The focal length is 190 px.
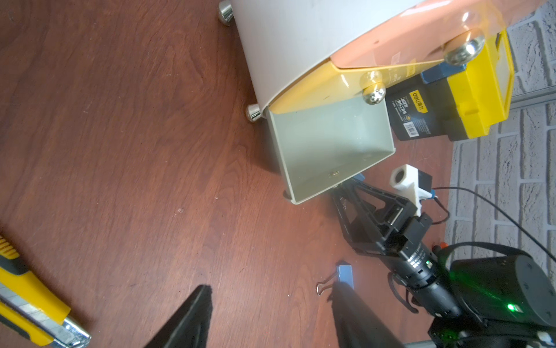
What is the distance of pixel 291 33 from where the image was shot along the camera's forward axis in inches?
5.30

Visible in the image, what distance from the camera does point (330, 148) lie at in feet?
1.040

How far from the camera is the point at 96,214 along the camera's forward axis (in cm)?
19.4

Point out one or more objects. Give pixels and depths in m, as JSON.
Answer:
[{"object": "grey drawer", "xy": [331, 145], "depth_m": 0.318}]

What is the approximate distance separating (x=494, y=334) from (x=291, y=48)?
13.80 inches

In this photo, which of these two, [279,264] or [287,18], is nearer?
[287,18]

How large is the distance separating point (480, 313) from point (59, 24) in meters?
0.522

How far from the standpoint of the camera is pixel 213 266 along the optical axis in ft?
0.832

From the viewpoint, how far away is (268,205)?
29.9 cm

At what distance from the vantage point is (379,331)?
0.208 feet

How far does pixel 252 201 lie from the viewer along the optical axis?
11.24 inches

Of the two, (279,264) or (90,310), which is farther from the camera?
(279,264)

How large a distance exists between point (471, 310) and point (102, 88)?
0.471 meters

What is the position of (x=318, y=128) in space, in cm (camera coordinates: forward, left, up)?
(30.7, -6.9, 7.3)

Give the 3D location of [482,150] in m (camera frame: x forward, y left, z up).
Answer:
(0.659, -0.707, 0.090)

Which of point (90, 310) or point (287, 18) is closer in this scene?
point (287, 18)

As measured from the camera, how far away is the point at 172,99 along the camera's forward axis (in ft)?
0.763

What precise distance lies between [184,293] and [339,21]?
288 millimetres
